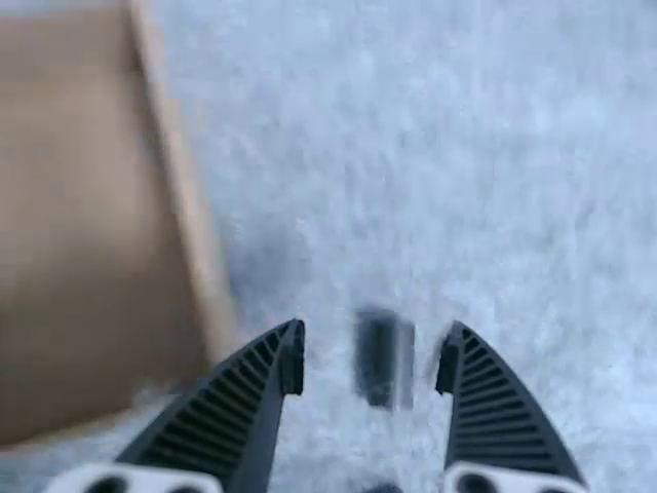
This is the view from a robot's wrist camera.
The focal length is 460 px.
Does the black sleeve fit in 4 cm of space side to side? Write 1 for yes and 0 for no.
1
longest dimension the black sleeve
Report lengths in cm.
4.1
